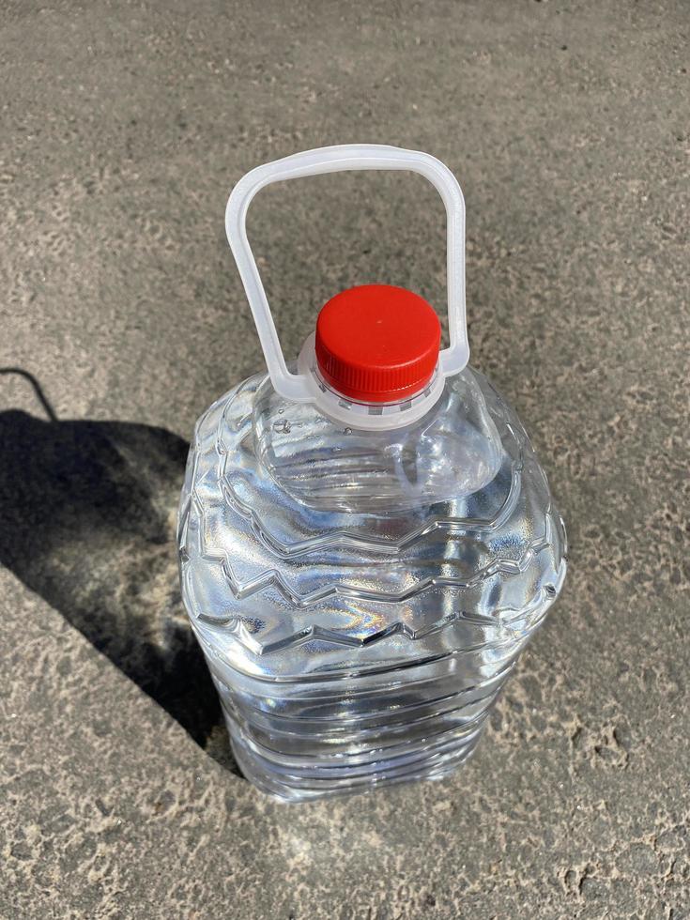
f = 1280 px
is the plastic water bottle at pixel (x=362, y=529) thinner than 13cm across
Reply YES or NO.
NO

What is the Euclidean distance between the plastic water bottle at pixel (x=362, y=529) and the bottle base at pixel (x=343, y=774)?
I get 18cm.

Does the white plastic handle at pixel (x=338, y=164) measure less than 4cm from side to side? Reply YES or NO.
NO

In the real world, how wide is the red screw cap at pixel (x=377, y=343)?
I'd say 5cm.

